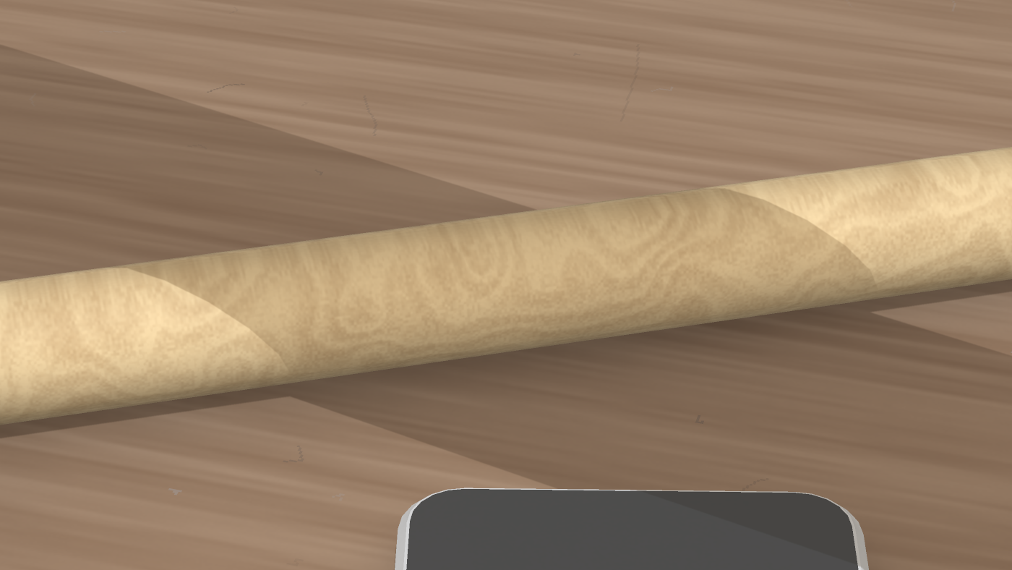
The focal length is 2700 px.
1. I'd like to know the distance between pixel (x=436, y=173) and pixel (x=168, y=184). I need it in cm. No need to be exact.
5
2. Tell me the distance from the viewpoint to pixel (x=657, y=229). I need it in cm. No need to be exact.
49
3. How far away from the viewer does pixel (x=565, y=344) sit in cm? No need to be exact.
50
4. What's the camera's distance to pixel (x=302, y=285) in cm? No need to be exact.
47
5. I need the actual distance from pixel (x=283, y=254) to pixel (x=565, y=344), not the on-screen one. I need it in cm. No need to be exact.
6
6. distance camera pixel (x=283, y=254)
I need it in cm. No need to be exact.
48
